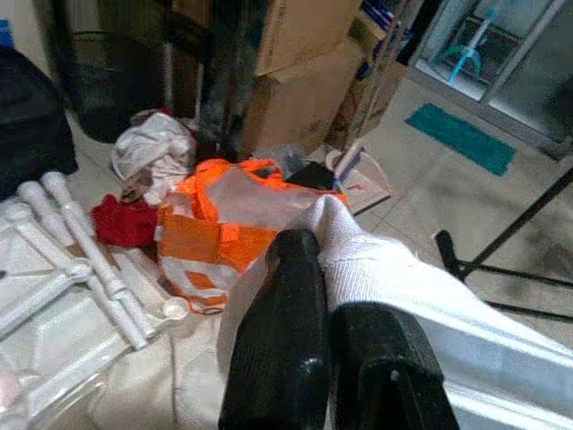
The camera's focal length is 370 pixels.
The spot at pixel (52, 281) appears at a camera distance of 0.772 m.
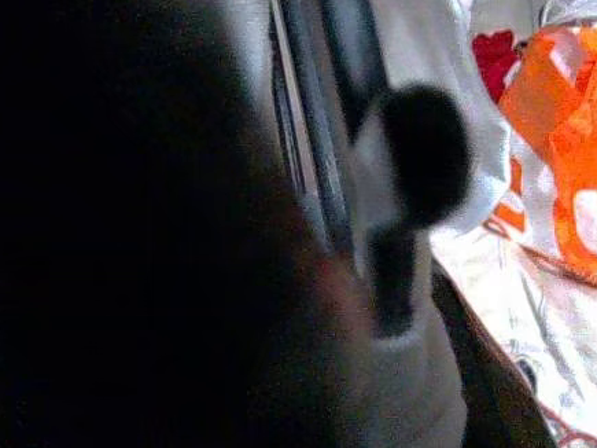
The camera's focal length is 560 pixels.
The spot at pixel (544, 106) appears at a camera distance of 0.678 m.
